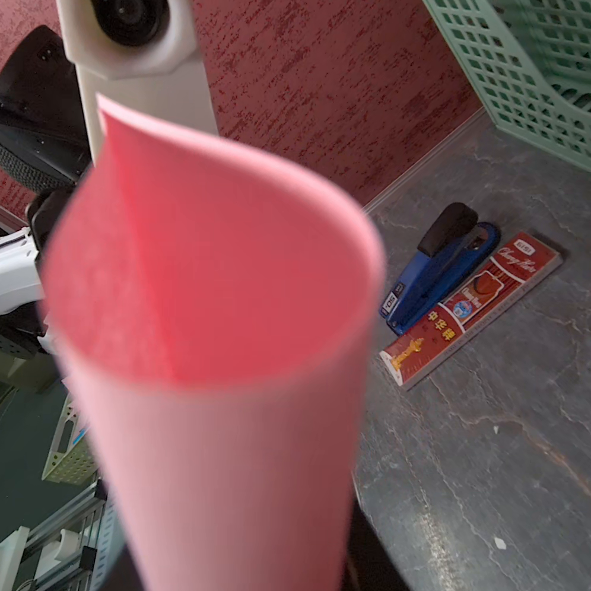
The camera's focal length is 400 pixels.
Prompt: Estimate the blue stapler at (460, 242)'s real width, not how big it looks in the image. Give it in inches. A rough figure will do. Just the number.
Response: 2

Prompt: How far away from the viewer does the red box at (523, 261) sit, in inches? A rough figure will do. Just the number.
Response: 16

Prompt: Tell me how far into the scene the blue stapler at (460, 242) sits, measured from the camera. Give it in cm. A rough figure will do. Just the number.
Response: 44

